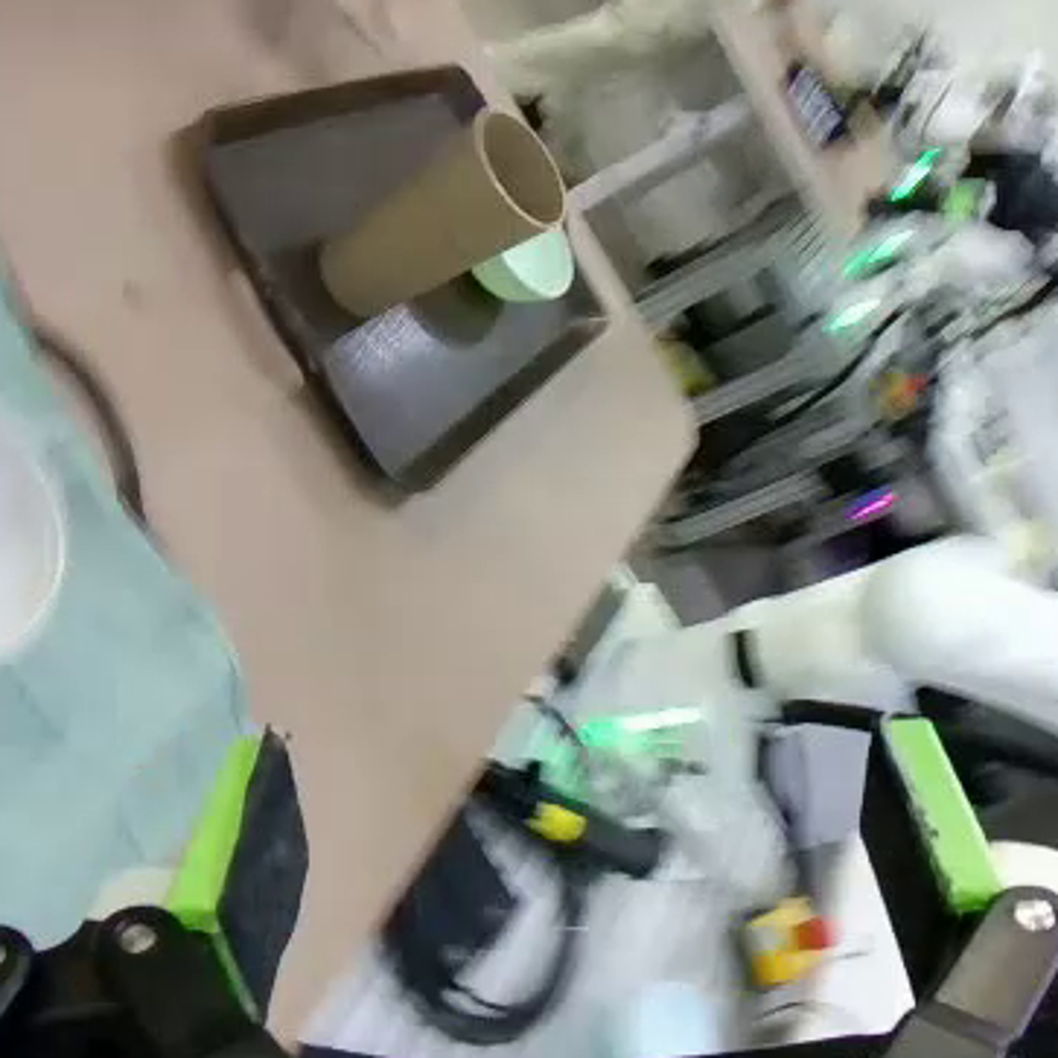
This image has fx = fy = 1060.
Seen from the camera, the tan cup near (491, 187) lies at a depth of 24.2 in.
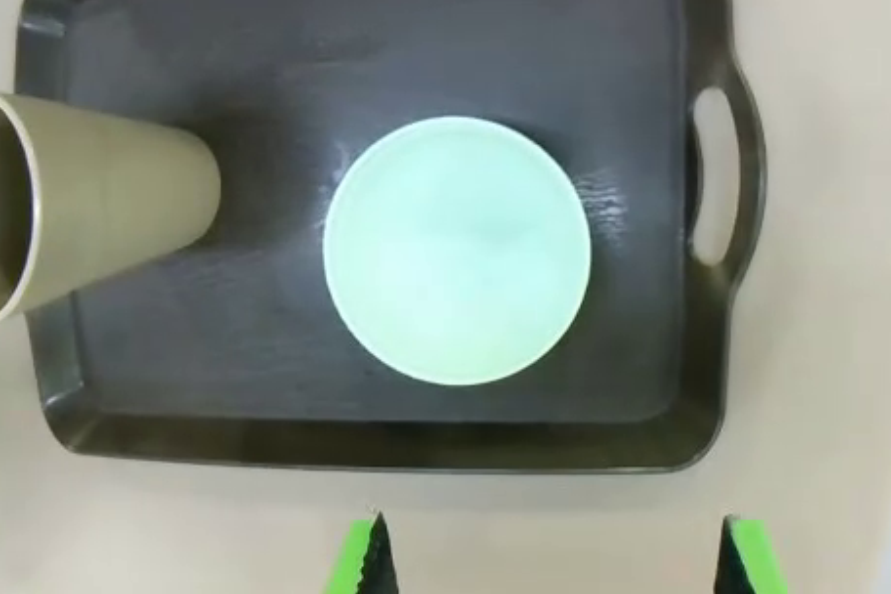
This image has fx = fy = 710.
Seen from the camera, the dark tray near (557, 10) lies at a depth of 12.4 in.
